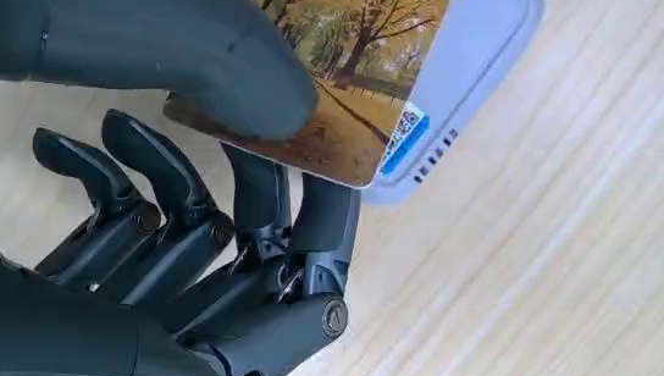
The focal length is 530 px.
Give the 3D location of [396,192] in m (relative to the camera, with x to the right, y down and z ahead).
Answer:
(0.021, 0.001, 0.178)

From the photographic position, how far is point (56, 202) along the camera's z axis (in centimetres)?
17.7

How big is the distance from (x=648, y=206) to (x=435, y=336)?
98 mm

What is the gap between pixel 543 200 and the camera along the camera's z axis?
0.207 m

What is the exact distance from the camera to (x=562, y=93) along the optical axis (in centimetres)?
19.9

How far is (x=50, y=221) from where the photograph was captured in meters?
0.178

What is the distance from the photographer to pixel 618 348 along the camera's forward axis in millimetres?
226

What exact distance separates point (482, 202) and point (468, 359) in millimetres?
66

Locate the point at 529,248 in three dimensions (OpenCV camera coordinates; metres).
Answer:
(0.077, 0.024, 0.210)

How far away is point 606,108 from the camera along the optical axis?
0.202 meters

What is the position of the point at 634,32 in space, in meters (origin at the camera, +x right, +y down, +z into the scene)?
(0.109, -0.057, 0.197)

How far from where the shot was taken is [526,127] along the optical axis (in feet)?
0.656

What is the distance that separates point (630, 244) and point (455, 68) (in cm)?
10.9

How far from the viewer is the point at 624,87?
0.201 metres

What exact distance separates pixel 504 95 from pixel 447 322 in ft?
0.295

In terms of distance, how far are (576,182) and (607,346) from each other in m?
0.074

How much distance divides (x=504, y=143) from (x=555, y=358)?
0.311 ft

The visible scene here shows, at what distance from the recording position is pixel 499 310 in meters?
0.214
